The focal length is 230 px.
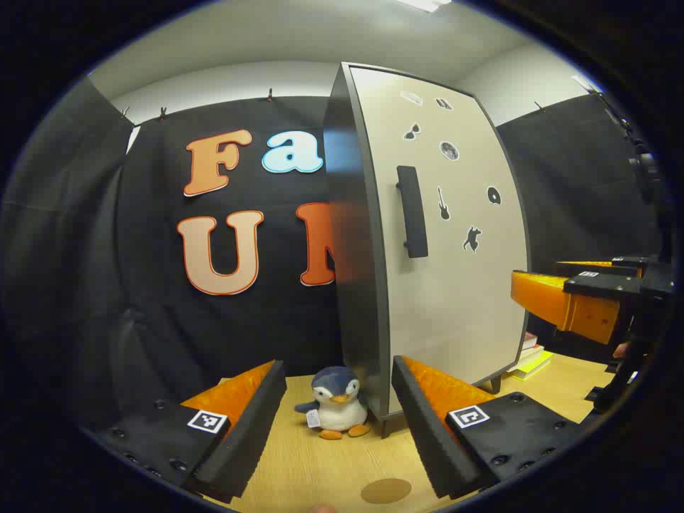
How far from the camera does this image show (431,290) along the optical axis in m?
0.317

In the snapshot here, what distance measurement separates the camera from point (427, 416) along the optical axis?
0.231 feet

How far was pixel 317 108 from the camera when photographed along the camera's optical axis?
0.795m

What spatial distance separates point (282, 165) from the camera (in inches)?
28.93

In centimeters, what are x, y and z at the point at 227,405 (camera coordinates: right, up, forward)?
(-5.4, -8.2, 7.7)

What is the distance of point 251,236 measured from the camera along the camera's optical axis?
673 mm

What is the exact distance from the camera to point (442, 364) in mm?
329

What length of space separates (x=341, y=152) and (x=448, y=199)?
244 mm

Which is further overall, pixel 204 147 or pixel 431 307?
pixel 204 147

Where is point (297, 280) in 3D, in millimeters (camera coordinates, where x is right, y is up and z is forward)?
(-139, -85, 696)

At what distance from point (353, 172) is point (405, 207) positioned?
0.464ft

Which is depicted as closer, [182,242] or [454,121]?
[454,121]

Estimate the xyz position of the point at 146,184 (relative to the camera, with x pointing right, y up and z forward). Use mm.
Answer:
(-765, 331, 605)

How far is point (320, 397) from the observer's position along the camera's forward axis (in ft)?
1.212

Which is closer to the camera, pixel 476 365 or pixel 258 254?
pixel 476 365

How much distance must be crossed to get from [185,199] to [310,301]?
600mm

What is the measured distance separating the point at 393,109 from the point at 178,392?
121.7cm

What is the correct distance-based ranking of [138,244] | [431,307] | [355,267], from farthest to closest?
[138,244] → [355,267] → [431,307]

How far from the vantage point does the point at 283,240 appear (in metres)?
0.694

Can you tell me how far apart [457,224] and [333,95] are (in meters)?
0.448

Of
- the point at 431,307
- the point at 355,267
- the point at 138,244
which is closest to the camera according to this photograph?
the point at 431,307

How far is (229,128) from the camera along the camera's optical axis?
702mm

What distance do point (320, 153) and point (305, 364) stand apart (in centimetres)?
86.3
